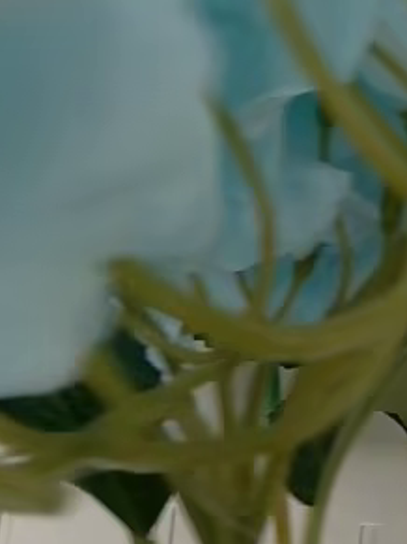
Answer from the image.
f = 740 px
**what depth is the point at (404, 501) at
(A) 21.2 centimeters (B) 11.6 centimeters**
(A) 21.2 centimeters

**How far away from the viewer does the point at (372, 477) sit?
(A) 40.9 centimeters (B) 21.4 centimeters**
(B) 21.4 centimeters

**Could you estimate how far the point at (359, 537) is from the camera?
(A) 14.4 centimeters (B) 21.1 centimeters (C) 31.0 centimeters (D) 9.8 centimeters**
(B) 21.1 centimeters

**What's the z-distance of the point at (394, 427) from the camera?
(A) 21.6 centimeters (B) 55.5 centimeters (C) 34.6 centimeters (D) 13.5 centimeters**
(A) 21.6 centimeters

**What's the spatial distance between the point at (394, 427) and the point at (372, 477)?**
1.7 centimeters

